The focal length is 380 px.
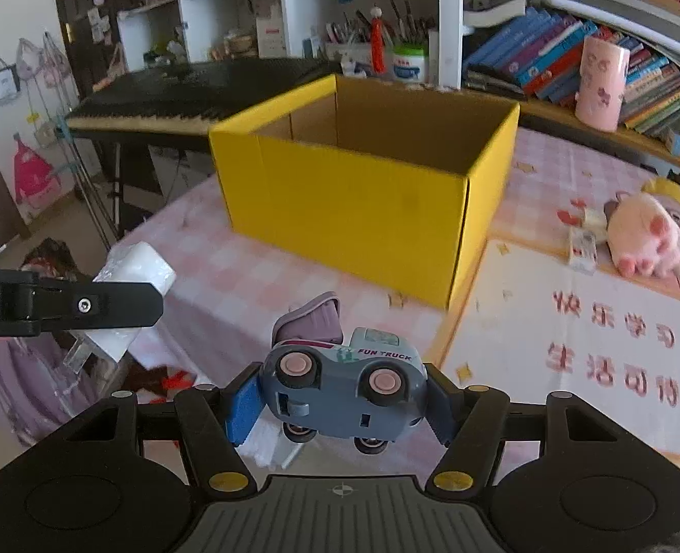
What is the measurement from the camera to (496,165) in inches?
11.92

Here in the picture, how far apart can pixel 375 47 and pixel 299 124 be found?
1.223ft

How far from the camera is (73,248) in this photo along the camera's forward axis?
1672 mm

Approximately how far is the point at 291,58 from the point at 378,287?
707 millimetres

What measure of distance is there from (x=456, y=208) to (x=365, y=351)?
0.493ft

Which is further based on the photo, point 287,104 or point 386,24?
point 386,24

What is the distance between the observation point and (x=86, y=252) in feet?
5.329

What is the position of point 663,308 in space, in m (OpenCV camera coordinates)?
(0.320, 0.031, 0.275)

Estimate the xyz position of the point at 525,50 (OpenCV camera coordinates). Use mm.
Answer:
(354, -434, 575)

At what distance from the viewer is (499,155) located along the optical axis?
29.6 cm

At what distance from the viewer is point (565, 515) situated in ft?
0.141

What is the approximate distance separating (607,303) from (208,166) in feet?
3.951

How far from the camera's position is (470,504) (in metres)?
0.050

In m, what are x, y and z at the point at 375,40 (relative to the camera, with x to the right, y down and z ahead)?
(0.068, -0.458, 0.638)

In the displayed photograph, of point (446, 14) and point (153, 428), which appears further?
point (446, 14)

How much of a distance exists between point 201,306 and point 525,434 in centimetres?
28.8

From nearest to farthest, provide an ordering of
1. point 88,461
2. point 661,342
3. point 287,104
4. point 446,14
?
1. point 88,461
2. point 661,342
3. point 287,104
4. point 446,14

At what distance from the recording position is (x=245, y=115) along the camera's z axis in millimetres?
338

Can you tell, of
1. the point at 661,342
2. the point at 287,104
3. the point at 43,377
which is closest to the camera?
the point at 661,342

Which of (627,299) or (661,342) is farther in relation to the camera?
(627,299)

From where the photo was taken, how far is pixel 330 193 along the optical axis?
0.927ft

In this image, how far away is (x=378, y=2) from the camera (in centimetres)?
81.7

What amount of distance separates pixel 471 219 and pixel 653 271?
247 millimetres
